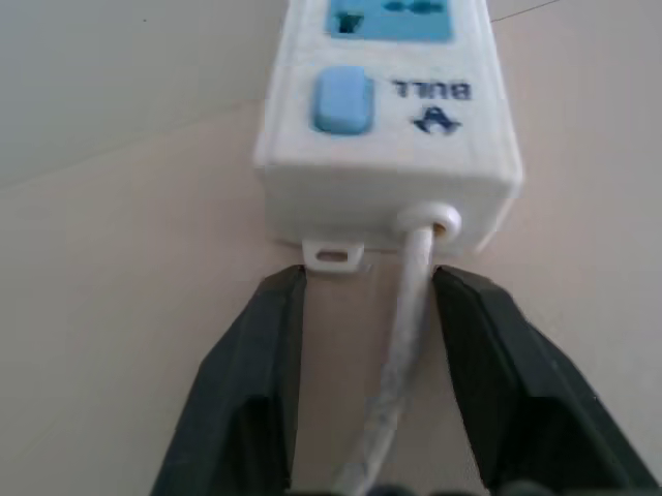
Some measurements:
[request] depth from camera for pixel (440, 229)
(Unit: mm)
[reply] About 94 mm.
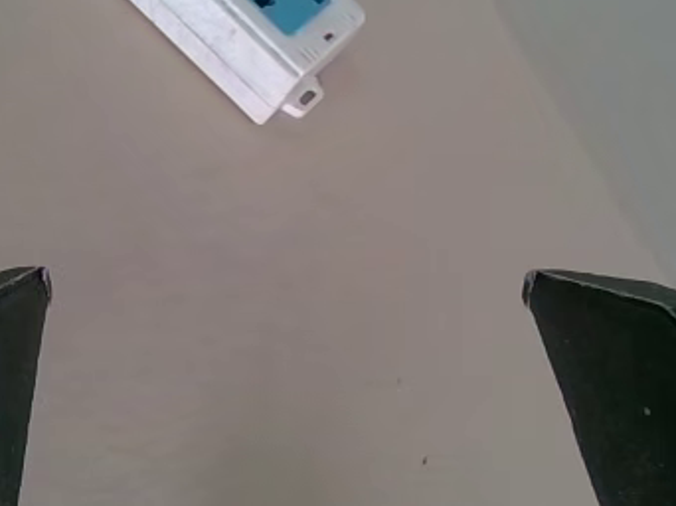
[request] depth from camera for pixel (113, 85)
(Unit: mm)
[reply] About 276 mm.
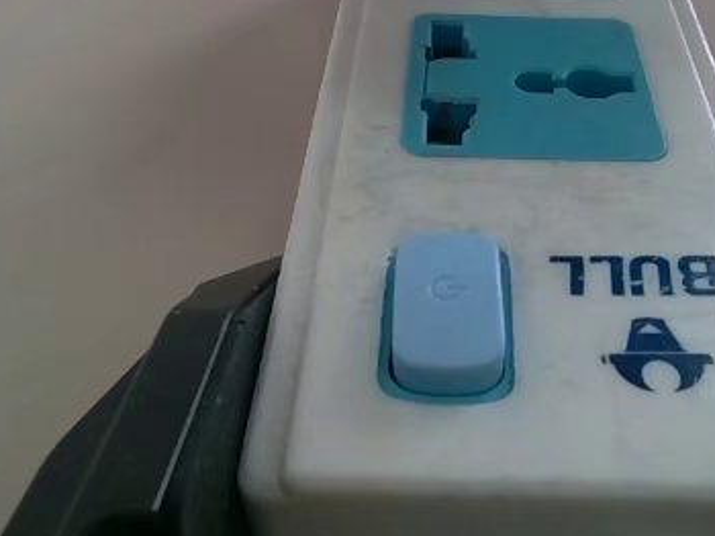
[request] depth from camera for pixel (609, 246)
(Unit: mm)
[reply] About 86 mm.
